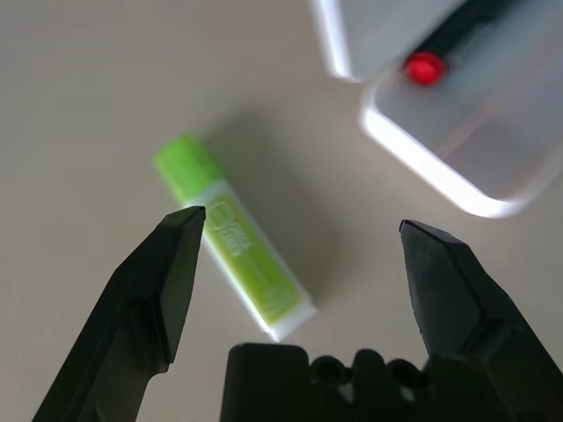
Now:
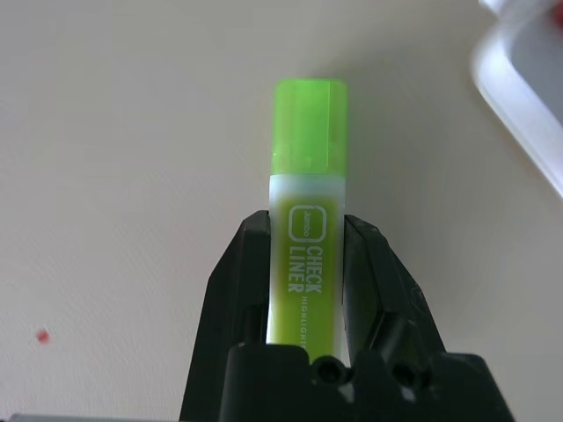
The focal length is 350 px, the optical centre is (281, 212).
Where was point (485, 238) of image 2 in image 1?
[398, 228]
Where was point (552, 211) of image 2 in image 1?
[442, 200]
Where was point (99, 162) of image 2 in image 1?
[121, 223]
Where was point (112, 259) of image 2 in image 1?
hidden
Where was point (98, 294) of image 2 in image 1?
hidden
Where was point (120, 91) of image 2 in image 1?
[134, 174]
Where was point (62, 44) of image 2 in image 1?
[96, 151]
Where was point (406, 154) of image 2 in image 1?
[332, 180]
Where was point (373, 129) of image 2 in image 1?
[306, 167]
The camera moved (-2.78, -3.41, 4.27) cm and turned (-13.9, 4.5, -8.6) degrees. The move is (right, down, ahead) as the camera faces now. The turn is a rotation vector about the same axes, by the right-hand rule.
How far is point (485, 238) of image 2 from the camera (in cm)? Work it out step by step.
In image 1: (398, 228)
Lens distortion: small
Without the rotation = (398, 228) rotated by (13.9, -4.5, 8.6) degrees = (372, 158)
Parallax in x = 372 - 485 = -113 px
Pixels from centre = 372 - 281 = 91 px
Depth = (focal length * move right - pixels from centre * move ahead) / parallax = (350 * (-2.78) - 91 * 4.27) / (-113) = (-973 - 388.57) / (-113) = -1361.57 / (-113) = 12.0 cm
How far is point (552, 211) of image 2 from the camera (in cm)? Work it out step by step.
In image 1: (442, 200)
Lens distortion: small
Without the rotation = (442, 200) rotated by (13.9, -4.5, 8.6) degrees = (420, 137)
Parallax in x = 420 - 552 = -132 px
Pixels from centre = 420 - 281 = 139 px
Depth = (focal length * move right - pixels from centre * move ahead) / parallax = (350 * (-2.78) - 139 * 4.27) / (-132) = (-973 - 593.53) / (-132) = -1566.53 / (-132) = 11.9 cm
